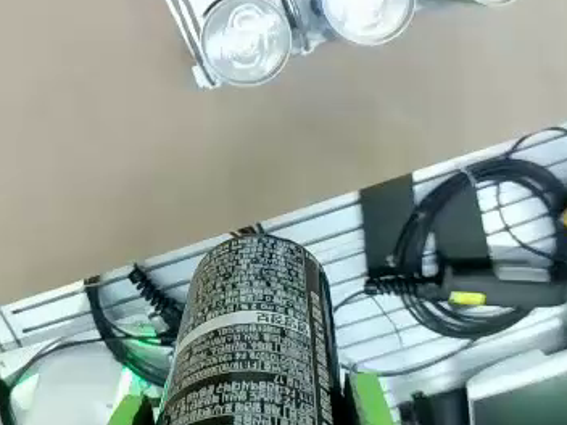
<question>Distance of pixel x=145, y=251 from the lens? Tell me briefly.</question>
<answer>Somewhere near 50.7 centimetres.</answer>
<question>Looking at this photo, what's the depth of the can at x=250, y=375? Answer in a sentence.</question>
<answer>I'd say 13.2 centimetres.</answer>
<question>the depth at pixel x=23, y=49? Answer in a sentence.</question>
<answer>It's 43.5 centimetres away.</answer>
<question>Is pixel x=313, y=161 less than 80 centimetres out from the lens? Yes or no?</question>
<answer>yes</answer>
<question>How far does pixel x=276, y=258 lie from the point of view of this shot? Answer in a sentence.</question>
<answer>The depth is 18.2 centimetres.</answer>
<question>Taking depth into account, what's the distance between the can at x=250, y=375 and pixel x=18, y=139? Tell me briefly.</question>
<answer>About 40.9 centimetres.</answer>
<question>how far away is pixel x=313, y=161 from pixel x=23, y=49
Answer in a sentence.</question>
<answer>It's about 25.8 centimetres.</answer>
